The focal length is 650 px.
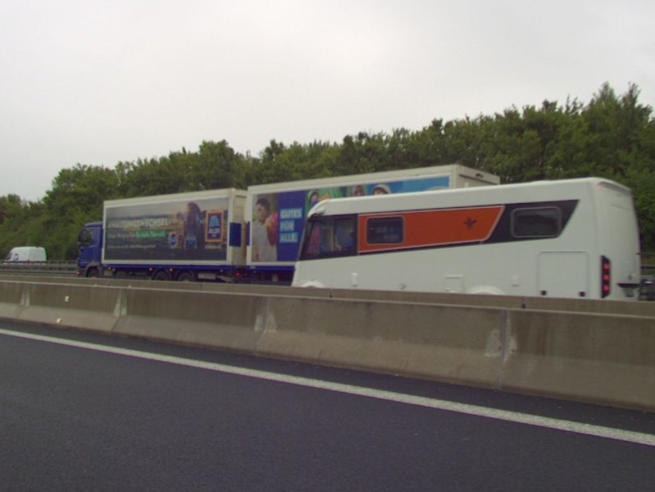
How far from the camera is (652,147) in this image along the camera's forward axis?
148 ft

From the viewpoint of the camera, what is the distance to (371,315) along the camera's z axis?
7.95 m

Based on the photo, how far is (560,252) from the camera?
11.2 meters

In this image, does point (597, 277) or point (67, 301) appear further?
point (67, 301)

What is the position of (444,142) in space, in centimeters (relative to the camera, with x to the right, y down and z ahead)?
(1009, -875, 5720)

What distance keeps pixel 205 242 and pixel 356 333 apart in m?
15.6

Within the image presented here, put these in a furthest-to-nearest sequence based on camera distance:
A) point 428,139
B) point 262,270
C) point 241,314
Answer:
point 428,139 > point 262,270 > point 241,314

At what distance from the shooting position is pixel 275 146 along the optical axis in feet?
246

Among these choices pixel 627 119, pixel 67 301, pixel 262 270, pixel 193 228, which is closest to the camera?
pixel 67 301

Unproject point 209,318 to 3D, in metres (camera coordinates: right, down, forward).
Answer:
(-1.78, 1.06, 9.75)

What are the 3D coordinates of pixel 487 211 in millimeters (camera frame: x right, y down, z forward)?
(2898, -610, 11997)

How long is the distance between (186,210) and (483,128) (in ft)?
128

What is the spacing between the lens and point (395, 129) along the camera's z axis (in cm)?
5795

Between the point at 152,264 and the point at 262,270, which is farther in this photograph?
the point at 152,264

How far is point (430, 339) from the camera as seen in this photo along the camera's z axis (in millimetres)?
7413

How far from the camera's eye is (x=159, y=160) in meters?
78.0

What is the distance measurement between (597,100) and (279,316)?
178 feet

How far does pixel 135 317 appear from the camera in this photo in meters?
10.9

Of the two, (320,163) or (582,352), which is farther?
(320,163)

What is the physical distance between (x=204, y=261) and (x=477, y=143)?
3727 centimetres

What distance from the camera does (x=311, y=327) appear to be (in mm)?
8512

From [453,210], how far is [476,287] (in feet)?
4.86

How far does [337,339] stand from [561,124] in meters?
48.9
